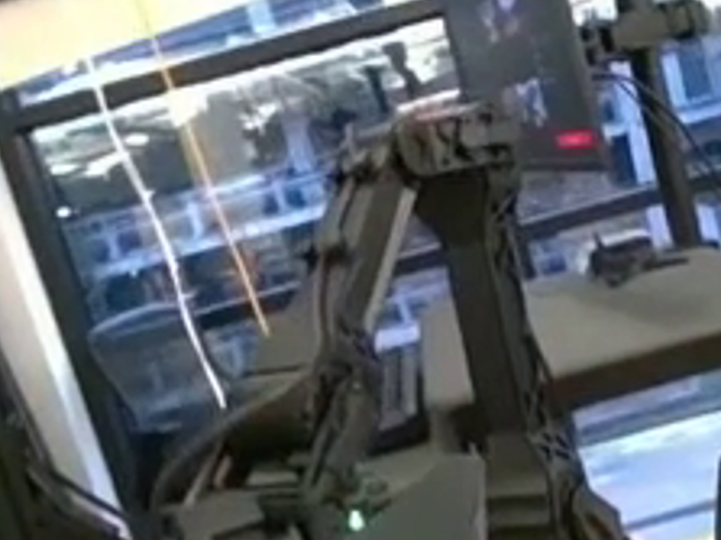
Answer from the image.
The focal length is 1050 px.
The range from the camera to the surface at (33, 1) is 150 in.
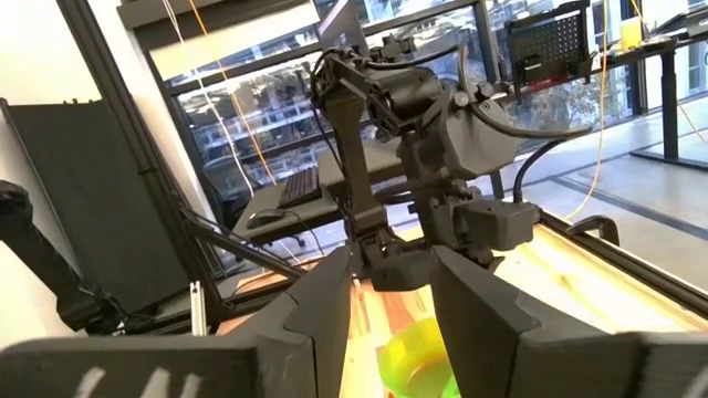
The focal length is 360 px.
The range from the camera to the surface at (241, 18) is 131 in.
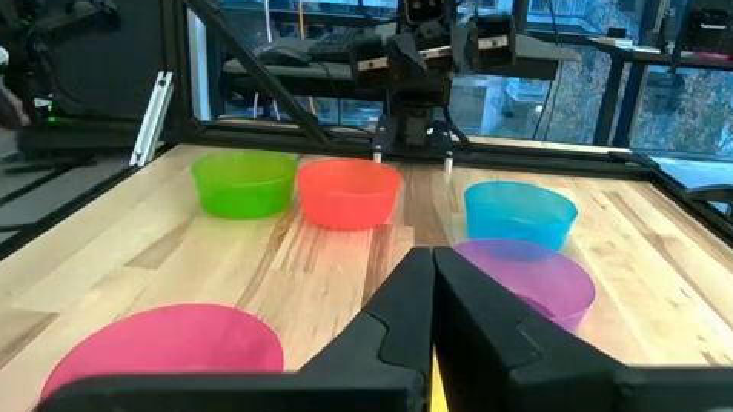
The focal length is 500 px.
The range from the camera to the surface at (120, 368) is 12 in.
